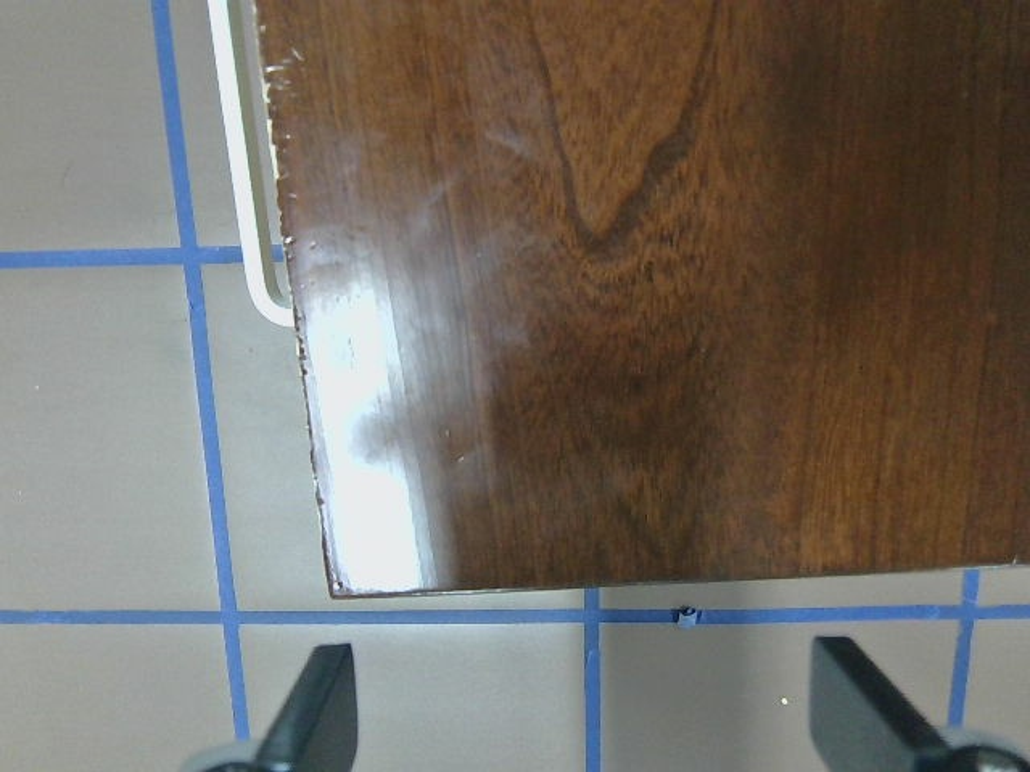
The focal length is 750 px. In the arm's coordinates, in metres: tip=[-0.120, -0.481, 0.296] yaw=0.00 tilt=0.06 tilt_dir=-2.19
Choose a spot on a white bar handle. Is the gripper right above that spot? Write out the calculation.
White bar handle: at (269, 298)
Spot straight below the gripper: (566, 514)
Error right in the image ≈ -0.116 m
Error up in the image ≈ 0.074 m
Image right, in the arm's axes = (cos(yaw), sin(yaw)) = (cos(0.00), sin(0.00)) = (1.000, 0.000)
Image up, in the arm's axes = (-sin(yaw), cos(yaw)) = (0.000, 1.000)
Move = error right × image right + error up × image up = -0.116 × (1.000, 0.000) + 0.074 × (0.000, 1.000) = (-0.116, 0.074) m
Target = tip + move = (-0.120, -0.481) + (-0.116, 0.074) = (-0.236, -0.407) m
Length of the move = √((-0.116)² + 0.074²) = 0.138 m
Lined up (within 0.02 m)? 0.138 ≥ 0.02, so no
